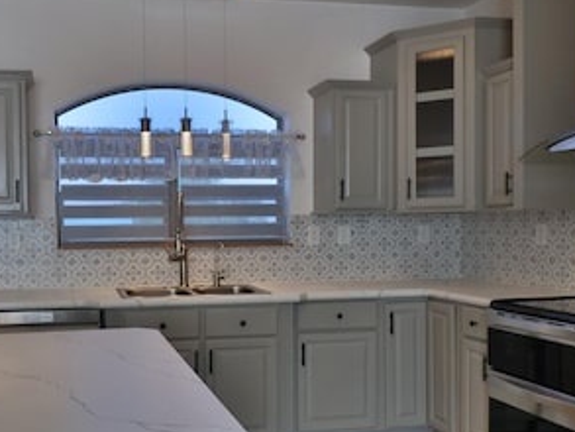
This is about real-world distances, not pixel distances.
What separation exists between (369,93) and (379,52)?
0.33 metres

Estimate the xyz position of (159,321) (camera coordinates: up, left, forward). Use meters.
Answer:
(-0.55, 0.67, 3.32)

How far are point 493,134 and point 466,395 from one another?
4.57 ft

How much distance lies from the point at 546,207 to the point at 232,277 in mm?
1790

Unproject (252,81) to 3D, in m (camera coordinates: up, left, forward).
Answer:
(0.85, 0.24, 4.14)

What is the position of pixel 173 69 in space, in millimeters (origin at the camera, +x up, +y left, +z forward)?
(904, 713, 3962)

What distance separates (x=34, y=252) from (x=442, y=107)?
253cm

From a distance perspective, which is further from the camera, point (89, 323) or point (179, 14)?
point (179, 14)

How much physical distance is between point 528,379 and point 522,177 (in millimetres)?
1051

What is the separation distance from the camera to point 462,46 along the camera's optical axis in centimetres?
378

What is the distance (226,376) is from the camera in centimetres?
344

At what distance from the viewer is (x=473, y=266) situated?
446 cm

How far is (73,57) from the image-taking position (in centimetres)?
378

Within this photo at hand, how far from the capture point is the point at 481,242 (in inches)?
172

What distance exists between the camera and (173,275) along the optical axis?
3948 millimetres

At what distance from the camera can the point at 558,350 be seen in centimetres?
279

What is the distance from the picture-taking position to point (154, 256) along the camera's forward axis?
3922mm

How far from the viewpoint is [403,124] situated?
4014 millimetres

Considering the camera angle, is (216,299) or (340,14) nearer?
(216,299)

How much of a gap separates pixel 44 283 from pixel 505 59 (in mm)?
2880
